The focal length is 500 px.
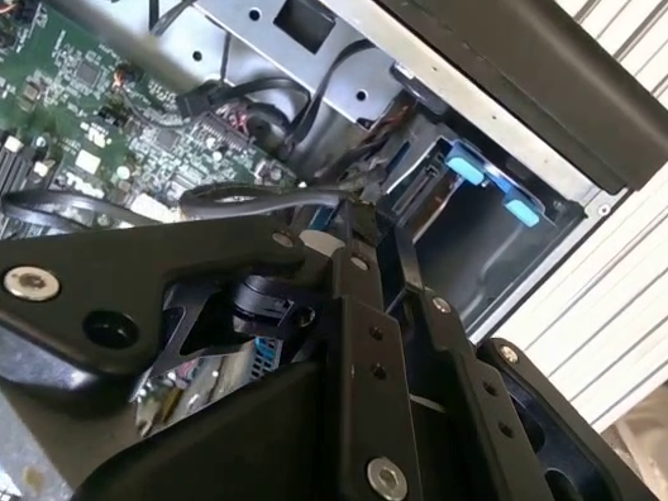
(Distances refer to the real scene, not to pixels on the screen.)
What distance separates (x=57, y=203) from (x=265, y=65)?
16.0cm

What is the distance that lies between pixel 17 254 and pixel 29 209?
0.539 feet

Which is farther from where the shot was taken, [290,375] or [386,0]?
[386,0]

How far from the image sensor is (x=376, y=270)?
0.404ft

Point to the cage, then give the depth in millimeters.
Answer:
(482,254), 262 millimeters

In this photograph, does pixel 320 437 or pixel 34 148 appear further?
pixel 34 148

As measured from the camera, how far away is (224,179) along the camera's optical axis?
34.6 cm

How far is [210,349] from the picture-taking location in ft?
0.341

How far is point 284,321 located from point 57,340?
51 millimetres

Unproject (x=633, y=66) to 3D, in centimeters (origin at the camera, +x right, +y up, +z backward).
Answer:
(20.2, 12.5, -33.0)

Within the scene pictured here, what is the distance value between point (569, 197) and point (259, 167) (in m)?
0.208

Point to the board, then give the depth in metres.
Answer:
[79,84], 0.321 metres

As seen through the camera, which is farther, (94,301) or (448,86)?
(448,86)

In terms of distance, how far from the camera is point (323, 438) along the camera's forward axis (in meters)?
0.071

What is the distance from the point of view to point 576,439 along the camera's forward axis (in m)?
0.094

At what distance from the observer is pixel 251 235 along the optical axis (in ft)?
0.354

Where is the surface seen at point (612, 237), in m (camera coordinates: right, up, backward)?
(0.220, 0.011, -0.384)

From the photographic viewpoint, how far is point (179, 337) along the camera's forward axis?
0.094 metres

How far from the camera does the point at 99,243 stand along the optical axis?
0.269 ft
